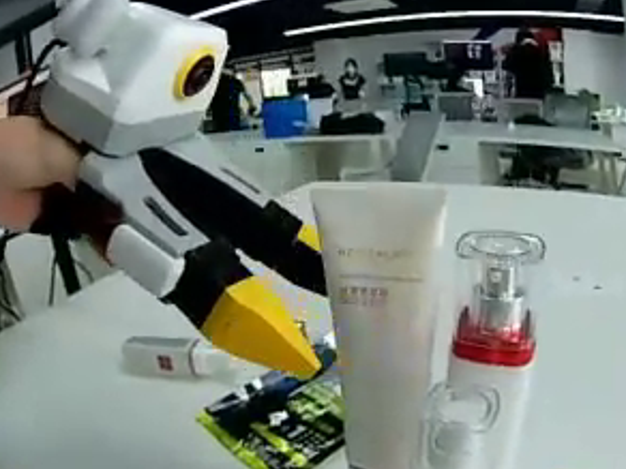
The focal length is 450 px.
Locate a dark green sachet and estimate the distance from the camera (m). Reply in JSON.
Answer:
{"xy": [281, 425], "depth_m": 0.319}

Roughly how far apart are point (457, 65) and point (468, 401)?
5462 millimetres

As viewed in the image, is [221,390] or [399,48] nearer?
[221,390]

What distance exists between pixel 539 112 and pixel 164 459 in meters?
4.013

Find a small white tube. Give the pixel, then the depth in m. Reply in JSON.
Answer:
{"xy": [174, 356], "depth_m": 0.397}

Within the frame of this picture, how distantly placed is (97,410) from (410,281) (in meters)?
0.317

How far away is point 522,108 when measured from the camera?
140.69 inches

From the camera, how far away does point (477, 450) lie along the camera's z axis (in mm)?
144

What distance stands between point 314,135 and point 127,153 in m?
2.708

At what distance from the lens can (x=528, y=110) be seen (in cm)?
354.4

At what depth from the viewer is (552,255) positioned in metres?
0.602

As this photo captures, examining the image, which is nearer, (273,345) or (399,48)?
(273,345)

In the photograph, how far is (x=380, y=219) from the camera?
19.4 centimetres

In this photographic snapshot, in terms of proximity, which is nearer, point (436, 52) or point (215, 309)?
point (215, 309)

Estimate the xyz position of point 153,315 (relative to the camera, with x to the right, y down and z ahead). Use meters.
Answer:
(-0.202, 0.101, 0.542)

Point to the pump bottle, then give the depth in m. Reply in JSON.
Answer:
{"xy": [492, 350], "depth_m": 0.176}

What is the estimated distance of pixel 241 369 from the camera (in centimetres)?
40.6

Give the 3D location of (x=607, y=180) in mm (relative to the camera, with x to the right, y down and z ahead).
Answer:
(2237, -469, 2910)

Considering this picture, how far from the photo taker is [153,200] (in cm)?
18.6

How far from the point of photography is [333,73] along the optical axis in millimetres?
5706
